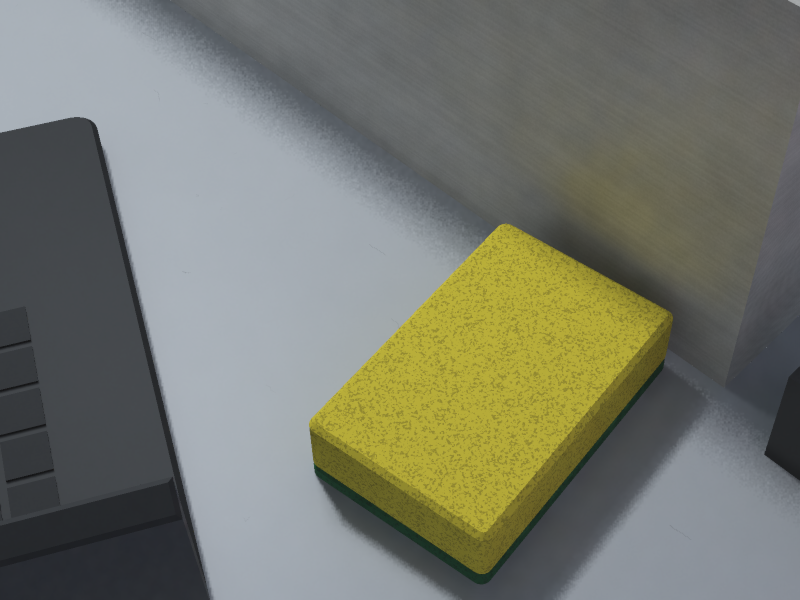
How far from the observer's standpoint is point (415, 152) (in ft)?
1.922

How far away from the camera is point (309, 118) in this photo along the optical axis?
0.615 m

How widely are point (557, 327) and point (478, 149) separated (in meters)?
0.084

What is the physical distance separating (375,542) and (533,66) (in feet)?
0.551

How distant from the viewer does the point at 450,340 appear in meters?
0.502

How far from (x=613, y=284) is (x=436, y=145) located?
0.098 m

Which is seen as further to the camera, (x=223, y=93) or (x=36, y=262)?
(x=223, y=93)

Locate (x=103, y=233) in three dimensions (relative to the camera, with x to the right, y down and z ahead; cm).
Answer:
(-11.3, -2.5, 56.1)

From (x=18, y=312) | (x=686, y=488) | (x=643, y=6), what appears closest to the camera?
(x=643, y=6)

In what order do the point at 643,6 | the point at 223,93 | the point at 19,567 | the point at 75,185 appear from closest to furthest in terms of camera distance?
the point at 19,567 < the point at 643,6 < the point at 75,185 < the point at 223,93

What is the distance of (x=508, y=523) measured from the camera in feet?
1.520

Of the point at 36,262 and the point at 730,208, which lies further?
the point at 36,262

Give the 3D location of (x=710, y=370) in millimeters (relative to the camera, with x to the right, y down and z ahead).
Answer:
(111, 25, 525)

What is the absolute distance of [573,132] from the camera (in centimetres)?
50.2

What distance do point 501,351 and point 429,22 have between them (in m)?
0.122

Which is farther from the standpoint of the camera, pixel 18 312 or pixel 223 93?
pixel 223 93

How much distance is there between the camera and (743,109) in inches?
17.12

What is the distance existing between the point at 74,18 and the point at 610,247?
0.278 m

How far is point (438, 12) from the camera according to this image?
519mm

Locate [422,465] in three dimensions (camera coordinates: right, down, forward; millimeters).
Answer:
(7, 53, 471)

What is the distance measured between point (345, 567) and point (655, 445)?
11.6 centimetres

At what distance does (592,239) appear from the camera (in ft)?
1.743

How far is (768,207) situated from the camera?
1.483ft
